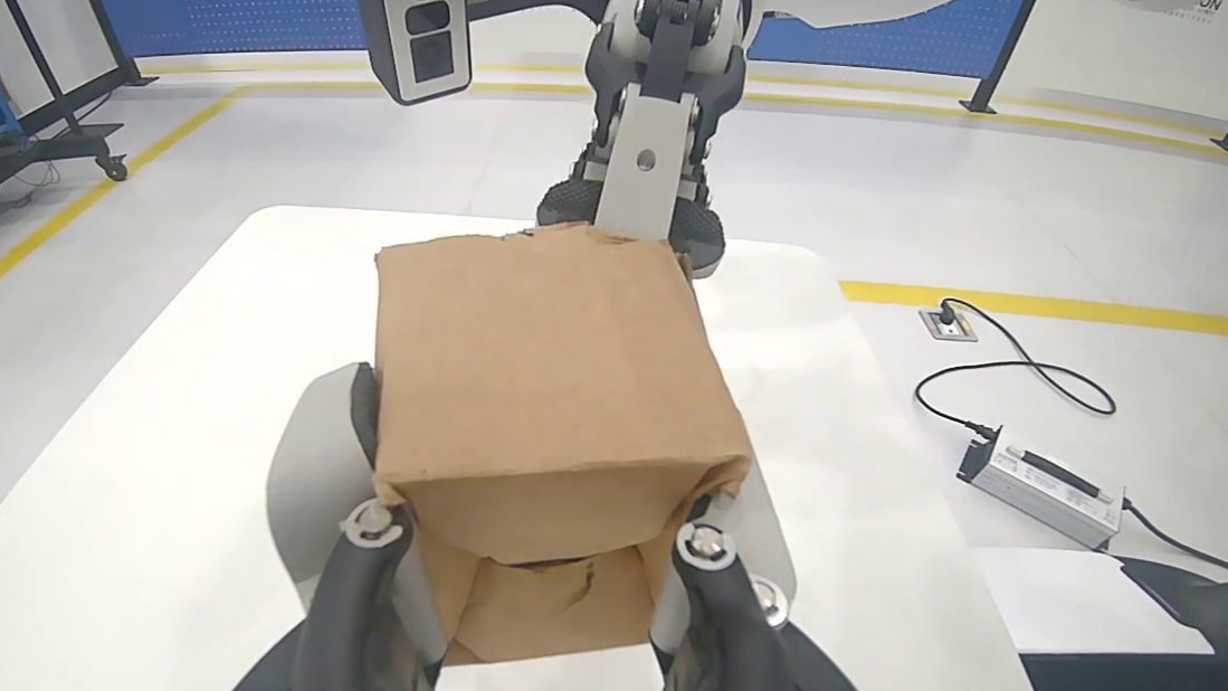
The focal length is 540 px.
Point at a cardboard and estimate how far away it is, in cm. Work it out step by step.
Location: (558, 407)
Endpoints: (376, 461), (740, 417)
Size in the image = sqrt((740 - 376)**2 + (461 - 417)**2) = 367 px
Actual size ~ 6.7 cm
Distance from the camera = focal length * actual size / size in the image = 540 * 6.7 / 367 = 9.9 cm
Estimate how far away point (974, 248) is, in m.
1.717
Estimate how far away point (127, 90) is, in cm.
277.5
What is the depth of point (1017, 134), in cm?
238.1
